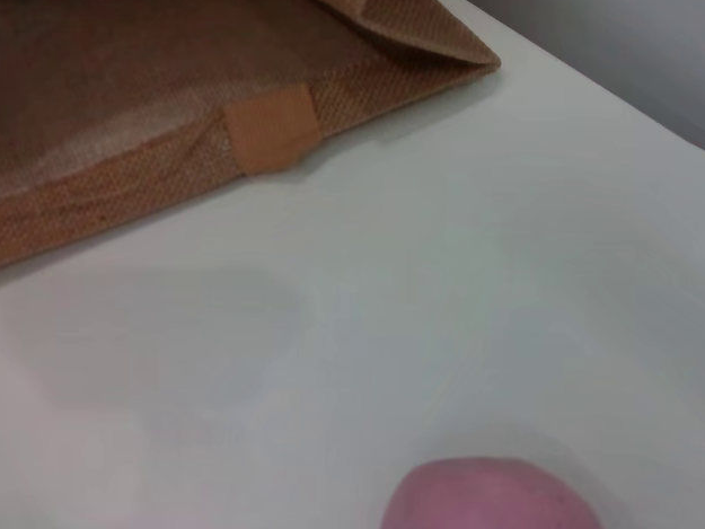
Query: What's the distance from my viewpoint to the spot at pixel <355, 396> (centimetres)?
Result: 23.7 centimetres
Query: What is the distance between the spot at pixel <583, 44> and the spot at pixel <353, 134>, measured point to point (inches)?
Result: 5.3 inches
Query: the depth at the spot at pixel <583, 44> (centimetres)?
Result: 34.6 centimetres
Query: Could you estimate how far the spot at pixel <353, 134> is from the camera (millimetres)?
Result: 300 millimetres
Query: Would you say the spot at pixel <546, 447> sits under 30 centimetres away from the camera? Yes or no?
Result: yes
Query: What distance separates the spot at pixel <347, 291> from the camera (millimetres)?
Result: 259 millimetres
